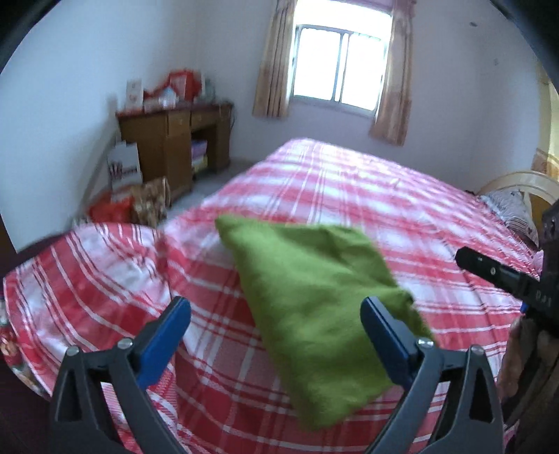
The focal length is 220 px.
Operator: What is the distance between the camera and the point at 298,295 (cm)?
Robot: 20.9 centimetres
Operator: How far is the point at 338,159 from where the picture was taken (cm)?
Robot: 100.0 centimetres
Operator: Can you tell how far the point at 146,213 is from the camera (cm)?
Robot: 124.6 centimetres
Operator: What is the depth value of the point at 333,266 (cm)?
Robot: 26.3 centimetres
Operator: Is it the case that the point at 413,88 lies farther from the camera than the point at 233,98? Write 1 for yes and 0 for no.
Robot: 0
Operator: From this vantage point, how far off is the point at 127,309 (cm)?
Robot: 18.6 centimetres
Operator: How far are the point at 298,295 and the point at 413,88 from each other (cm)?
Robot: 249.1 centimetres
